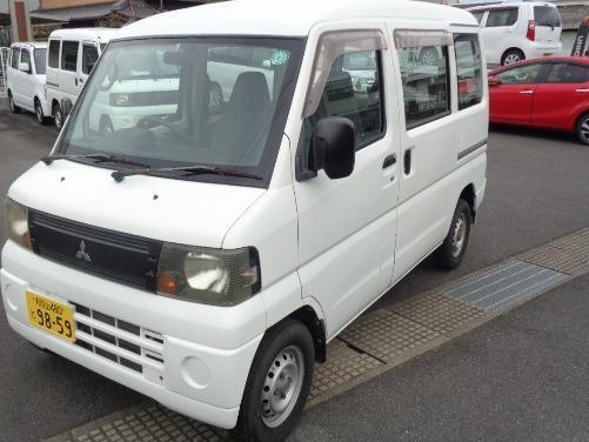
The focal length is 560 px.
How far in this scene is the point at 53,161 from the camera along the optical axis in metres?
2.85

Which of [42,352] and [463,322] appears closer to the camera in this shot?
[42,352]

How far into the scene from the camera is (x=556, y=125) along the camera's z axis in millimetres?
10618

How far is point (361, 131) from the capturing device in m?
2.97

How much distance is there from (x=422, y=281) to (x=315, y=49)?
2.59 m

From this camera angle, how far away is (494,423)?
9.51ft

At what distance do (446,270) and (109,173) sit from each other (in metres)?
3.17

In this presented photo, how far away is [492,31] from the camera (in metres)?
15.2

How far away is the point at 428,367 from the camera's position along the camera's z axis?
337 centimetres

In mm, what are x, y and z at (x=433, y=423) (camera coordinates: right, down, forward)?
(687, 1008, 2876)

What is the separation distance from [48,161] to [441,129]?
2.49 metres

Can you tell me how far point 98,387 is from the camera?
304cm

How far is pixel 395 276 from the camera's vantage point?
3608 mm

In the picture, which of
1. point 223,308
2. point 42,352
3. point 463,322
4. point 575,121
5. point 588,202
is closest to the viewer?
point 223,308

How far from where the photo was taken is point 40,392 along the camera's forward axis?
2.98 meters

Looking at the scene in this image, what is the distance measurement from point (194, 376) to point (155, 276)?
0.43 meters

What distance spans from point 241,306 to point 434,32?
8.37ft

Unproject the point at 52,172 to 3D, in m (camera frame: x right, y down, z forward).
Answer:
(-1.21, -0.24, 2.76)

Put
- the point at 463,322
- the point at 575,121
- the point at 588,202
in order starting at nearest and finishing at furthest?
the point at 463,322 → the point at 588,202 → the point at 575,121

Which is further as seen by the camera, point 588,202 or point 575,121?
point 575,121

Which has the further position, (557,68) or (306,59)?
(557,68)

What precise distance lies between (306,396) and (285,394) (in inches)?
6.3

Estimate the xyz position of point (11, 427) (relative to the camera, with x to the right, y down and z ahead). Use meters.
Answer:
(-1.38, 1.01, 2.70)
